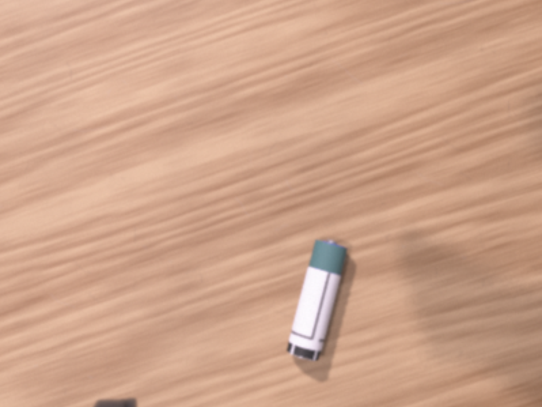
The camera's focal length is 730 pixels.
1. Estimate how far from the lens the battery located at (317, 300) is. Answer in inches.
About 12.3 inches.
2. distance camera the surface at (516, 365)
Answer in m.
Roughly 0.324 metres.
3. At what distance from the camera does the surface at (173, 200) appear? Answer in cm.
Looks like 33.0 centimetres.
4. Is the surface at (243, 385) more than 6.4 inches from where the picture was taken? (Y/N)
Y
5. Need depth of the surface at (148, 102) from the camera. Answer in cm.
Estimated at 33.2 centimetres.
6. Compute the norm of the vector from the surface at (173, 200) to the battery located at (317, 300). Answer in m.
They're about 0.078 metres apart.
